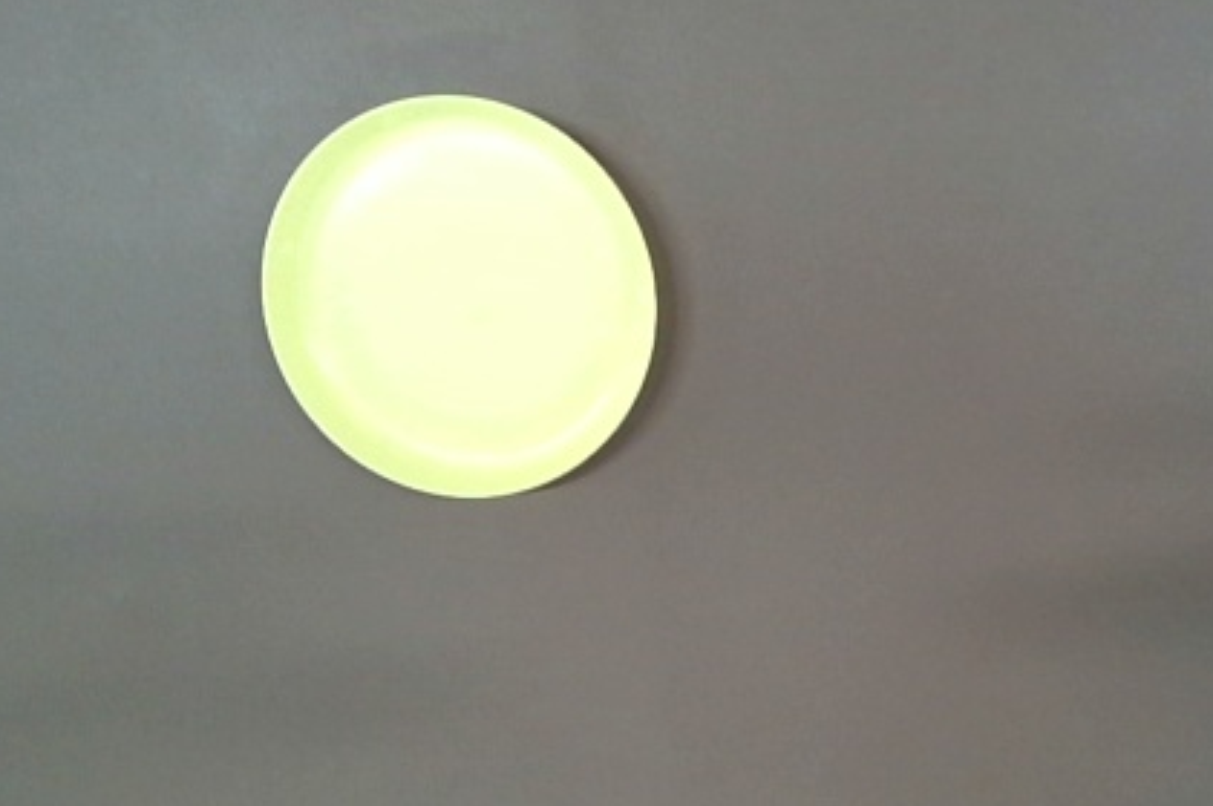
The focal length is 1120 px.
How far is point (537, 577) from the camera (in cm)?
57.1
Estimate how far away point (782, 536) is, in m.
0.560
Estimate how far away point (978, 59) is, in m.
0.502
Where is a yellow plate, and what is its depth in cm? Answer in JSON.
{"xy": [459, 274], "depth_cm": 53.2}
